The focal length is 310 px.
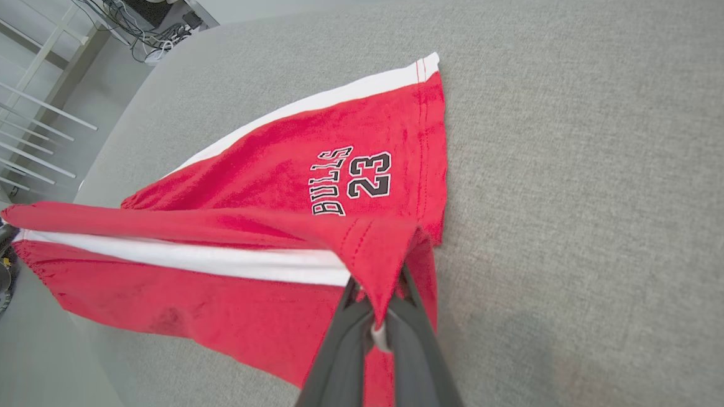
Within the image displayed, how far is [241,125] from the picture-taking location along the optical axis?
0.34 metres

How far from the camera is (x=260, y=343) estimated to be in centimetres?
18.3

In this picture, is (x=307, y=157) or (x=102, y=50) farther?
(x=102, y=50)

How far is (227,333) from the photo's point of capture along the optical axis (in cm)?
19.2

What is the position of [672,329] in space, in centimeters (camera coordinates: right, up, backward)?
(13.0, -5.2, -11.4)

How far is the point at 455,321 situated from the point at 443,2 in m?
0.28

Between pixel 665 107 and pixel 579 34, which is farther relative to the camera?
pixel 579 34

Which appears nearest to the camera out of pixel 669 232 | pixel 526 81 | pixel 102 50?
pixel 669 232

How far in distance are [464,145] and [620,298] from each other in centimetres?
11.8

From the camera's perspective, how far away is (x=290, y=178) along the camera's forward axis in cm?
23.5

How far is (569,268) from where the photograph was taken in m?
0.14

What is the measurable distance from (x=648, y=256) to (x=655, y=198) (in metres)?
0.03

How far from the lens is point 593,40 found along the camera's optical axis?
7.76 inches

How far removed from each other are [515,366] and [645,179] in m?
0.11

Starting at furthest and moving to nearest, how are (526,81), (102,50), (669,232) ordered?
(102,50), (526,81), (669,232)

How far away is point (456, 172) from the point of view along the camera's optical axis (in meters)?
0.19

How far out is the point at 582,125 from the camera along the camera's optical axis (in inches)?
6.75

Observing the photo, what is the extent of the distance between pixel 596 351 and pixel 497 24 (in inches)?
9.31

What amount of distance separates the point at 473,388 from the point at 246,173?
0.22 meters

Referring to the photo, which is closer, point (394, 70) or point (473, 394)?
point (473, 394)

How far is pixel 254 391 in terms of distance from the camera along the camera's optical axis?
0.631 feet

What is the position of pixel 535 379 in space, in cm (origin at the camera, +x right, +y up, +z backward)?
(7.9, -8.0, -12.8)

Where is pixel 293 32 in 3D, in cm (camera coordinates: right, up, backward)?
(-8.3, 20.9, -39.6)
